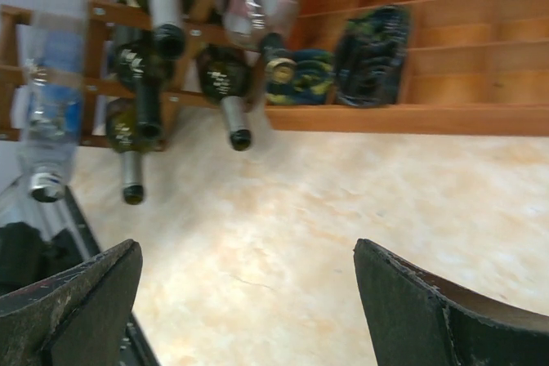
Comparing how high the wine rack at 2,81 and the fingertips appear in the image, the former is higher.
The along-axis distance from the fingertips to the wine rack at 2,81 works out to 293 millimeters.
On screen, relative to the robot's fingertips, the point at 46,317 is lower.
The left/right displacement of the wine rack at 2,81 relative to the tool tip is 298 millimeters to the left.
